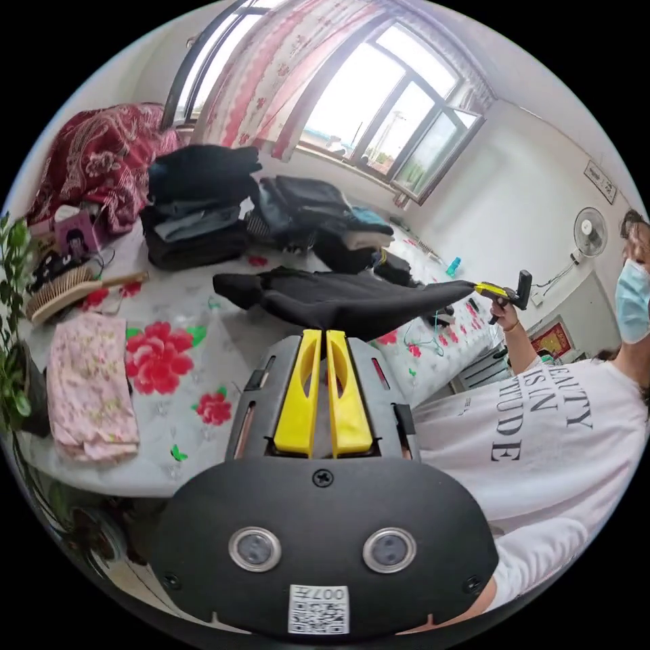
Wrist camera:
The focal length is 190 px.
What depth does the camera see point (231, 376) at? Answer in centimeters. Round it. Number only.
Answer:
44
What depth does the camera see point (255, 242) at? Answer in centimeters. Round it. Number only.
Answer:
75
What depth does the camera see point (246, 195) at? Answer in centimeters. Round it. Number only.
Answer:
57
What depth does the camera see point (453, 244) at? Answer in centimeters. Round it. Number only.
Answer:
187
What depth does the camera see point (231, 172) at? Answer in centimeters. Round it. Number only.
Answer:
44
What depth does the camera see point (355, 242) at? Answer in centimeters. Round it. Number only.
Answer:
84
